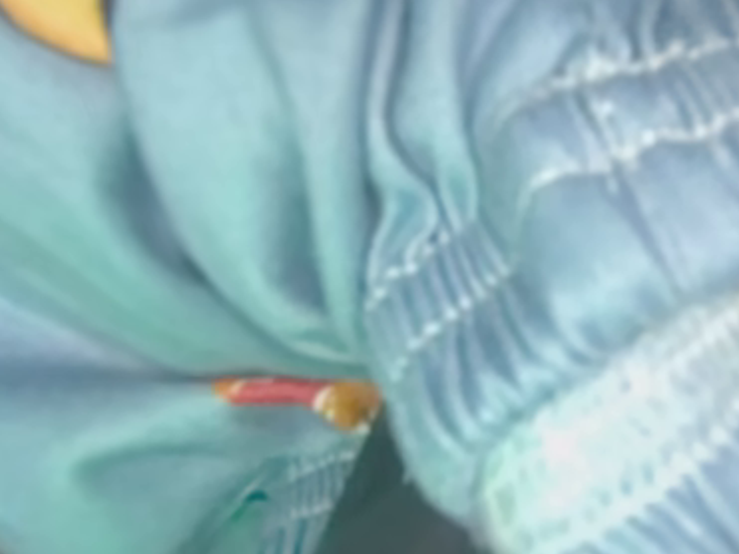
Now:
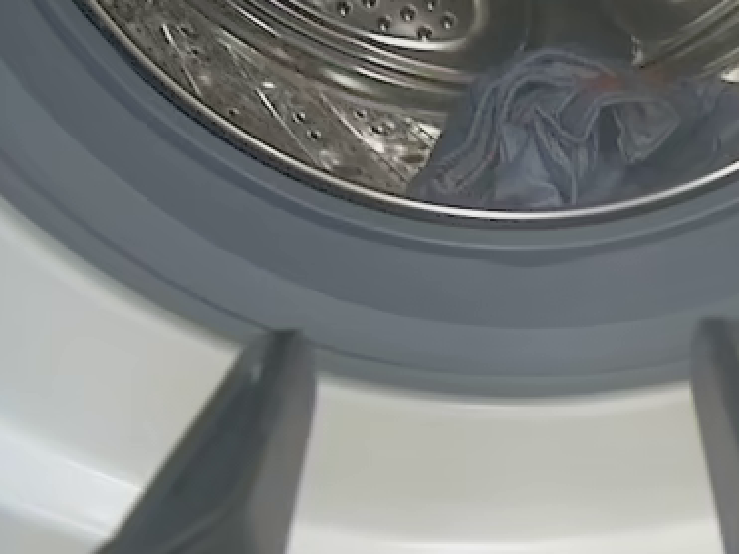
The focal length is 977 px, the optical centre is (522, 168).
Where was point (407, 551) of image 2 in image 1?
out of view
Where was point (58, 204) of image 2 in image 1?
out of view
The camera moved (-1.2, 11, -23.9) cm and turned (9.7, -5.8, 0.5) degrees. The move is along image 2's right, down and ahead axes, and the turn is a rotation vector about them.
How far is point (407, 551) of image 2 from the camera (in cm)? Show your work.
In image 1: out of view, so can't triangulate
Depth ≈ 31.6 cm
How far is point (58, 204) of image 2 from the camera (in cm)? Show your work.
In image 1: out of view, so can't triangulate
Depth ≈ 24.1 cm
